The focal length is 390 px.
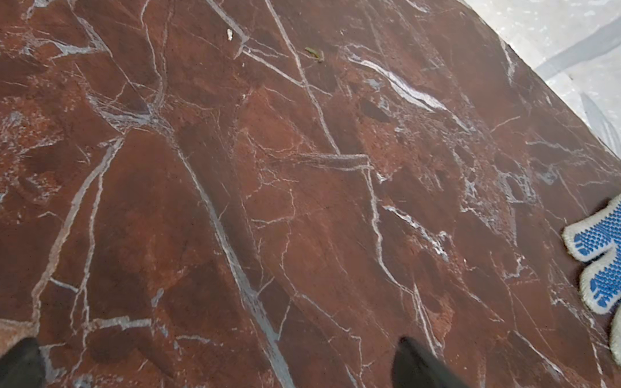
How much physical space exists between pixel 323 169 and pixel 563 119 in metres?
0.33

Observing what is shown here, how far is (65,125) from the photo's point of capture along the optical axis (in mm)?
168

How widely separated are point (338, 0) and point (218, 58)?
0.14m

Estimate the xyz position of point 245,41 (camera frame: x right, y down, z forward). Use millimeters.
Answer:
(-44, -98, 254)

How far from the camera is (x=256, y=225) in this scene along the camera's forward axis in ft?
0.71

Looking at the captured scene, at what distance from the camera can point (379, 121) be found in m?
0.30

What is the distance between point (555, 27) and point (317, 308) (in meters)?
0.43

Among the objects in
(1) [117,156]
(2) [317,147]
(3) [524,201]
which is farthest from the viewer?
(3) [524,201]

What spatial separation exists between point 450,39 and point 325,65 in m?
0.17

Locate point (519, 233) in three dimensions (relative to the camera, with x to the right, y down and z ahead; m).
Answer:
(0.153, 0.025, 0.351)

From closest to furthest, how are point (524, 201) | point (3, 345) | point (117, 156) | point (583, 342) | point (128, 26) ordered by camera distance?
point (3, 345)
point (117, 156)
point (128, 26)
point (583, 342)
point (524, 201)

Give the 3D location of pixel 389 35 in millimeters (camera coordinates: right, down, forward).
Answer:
(67, -132, 352)

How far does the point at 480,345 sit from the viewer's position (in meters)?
0.29

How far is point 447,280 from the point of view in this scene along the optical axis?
28.8 centimetres

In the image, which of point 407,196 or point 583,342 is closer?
point 407,196

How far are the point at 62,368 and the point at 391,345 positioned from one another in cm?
17.2

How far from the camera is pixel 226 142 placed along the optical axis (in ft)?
0.72

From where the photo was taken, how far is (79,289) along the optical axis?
15.5 centimetres

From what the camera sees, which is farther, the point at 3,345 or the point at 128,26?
the point at 128,26

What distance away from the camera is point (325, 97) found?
280mm

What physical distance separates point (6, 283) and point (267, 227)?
129 millimetres

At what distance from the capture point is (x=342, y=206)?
257 millimetres

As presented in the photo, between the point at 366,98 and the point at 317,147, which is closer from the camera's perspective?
the point at 317,147
